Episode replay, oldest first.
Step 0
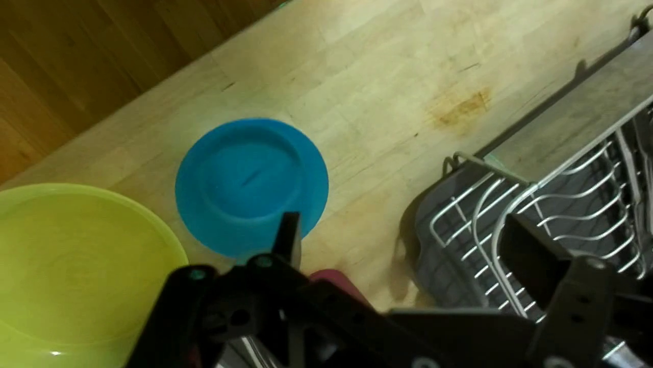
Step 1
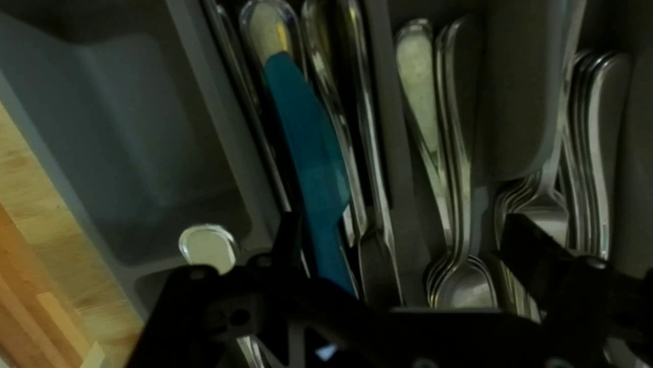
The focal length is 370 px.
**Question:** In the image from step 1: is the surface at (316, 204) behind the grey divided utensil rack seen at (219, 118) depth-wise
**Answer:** yes

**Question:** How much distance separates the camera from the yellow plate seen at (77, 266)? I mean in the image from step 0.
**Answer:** 324 mm

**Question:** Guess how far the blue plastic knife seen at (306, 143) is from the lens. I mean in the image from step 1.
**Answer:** 159 mm

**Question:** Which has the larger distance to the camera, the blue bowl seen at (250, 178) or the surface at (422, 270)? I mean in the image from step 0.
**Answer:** the surface at (422, 270)

